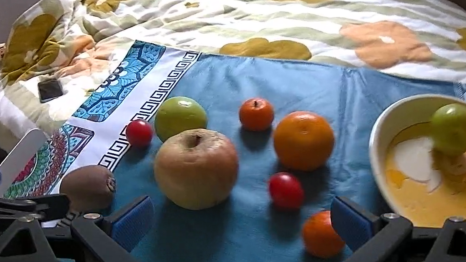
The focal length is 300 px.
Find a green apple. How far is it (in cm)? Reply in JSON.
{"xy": [178, 114], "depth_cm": 30.1}
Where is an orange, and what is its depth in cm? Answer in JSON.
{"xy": [304, 138], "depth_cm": 26.4}
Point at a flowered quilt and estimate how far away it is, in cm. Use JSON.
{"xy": [76, 36], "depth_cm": 95.6}
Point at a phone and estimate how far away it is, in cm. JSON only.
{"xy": [49, 89], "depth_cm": 82.1}
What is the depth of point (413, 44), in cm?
77.8
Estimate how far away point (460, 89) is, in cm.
34.1
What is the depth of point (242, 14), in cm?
102.4
